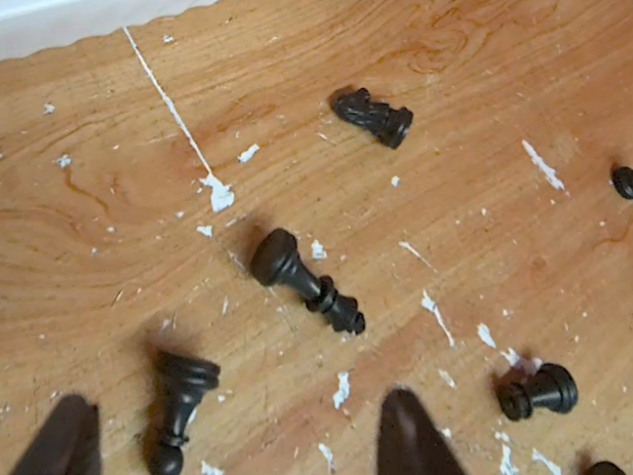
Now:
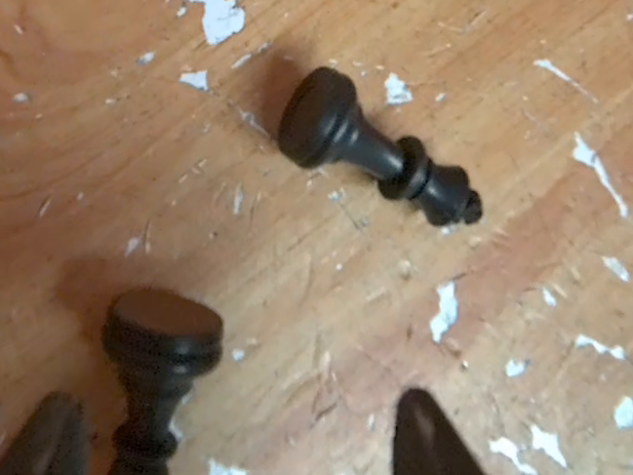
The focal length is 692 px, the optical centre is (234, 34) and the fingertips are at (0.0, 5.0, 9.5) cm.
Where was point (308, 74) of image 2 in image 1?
[269, 232]
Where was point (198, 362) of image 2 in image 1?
[209, 381]
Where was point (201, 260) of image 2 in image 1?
[203, 337]
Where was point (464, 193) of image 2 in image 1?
[354, 312]
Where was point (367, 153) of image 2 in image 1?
[301, 281]
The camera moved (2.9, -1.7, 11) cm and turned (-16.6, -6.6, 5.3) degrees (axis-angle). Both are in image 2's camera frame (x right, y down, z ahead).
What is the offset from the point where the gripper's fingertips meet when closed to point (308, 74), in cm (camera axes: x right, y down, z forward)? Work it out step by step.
Same point in image 1: (269, 232)
Lens distortion: small, but non-square pixels can throw off triangulation
Estimated depth ≈ 13.9 cm
Right of the camera = (x - centre x) · depth / focal length = (308 - 234) · 13.9 / 692 = 1.5 cm
Down from the camera = (y - centre y) · depth / focal length = (74 - 34) · 13.9 / 692 = 0.8 cm
Offset = (right, down, depth) - fingertips = (1.5, 0.8, 13.9) - (0.0, 5.0, 9.5) = (1.5, -4.2, 4.4) cm
Between the fingers? no
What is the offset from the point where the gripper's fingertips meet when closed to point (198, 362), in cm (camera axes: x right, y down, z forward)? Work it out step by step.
Same point in image 1: (209, 381)
Lens distortion: small
With the camera's turn undone = (209, 381) rotated by (16.6, 6.6, -5.3) degrees = (308, 155)
Shift in y = 155 - 362 = -207 px
Pixels from centre = 155 - 34 = 121 px
Depth = (focal length · move down - pixels from centre · move ahead) / shift = (692 · (-1.7) - 121 · 11) / (-207) = (-1176.4 - 1331) / (-207) = -2507.4 / (-207) = 12.1 cm
Right of the camera ≈ -0.6 cm
Down from the camera ≈ 5.4 cm
Offset = (right, down, depth) - fingertips = (-0.6, 5.4, 12.1) - (0.0, 5.0, 9.5) = (-0.6, 0.4, 2.6) cm
Between the fingers? no
